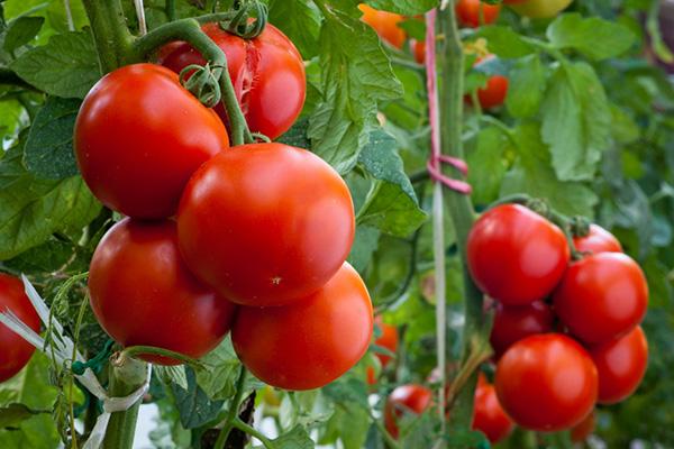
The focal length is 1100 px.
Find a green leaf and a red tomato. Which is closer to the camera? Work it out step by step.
Green leaf: pixel (348, 89), depth ≈ 52.7 cm
Red tomato: pixel (265, 225), depth ≈ 43.0 cm
Depths: 43.0 < 52.7
Closer: red tomato
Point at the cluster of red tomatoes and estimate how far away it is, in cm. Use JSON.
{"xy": [222, 219], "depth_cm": 43.0}
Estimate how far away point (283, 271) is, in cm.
43.3
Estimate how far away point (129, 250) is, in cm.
45.5
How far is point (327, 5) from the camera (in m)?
0.516
